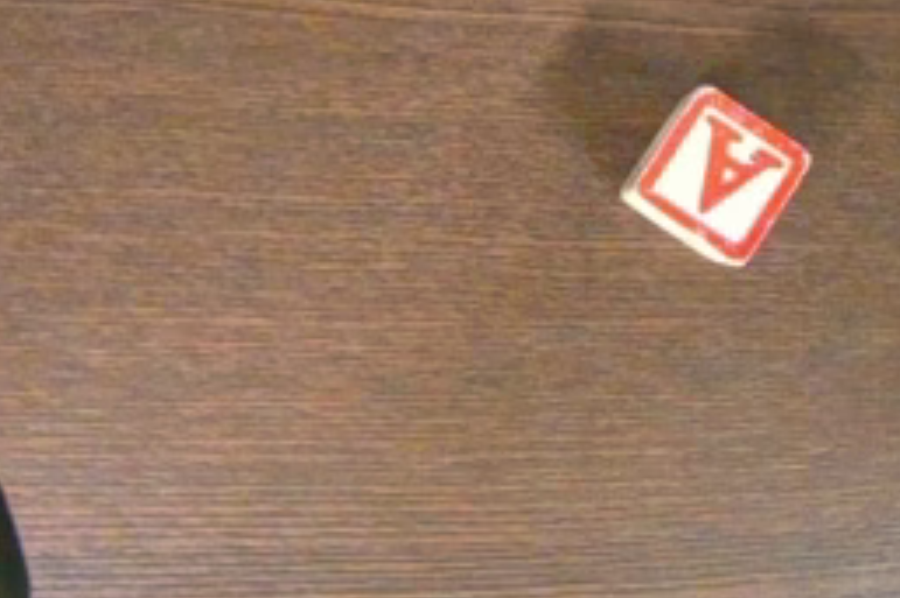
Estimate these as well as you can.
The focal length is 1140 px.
How wide must the gripper open to fit around the red-faced cube? In centimeters, please. Roughly is fine. Just the number.
3

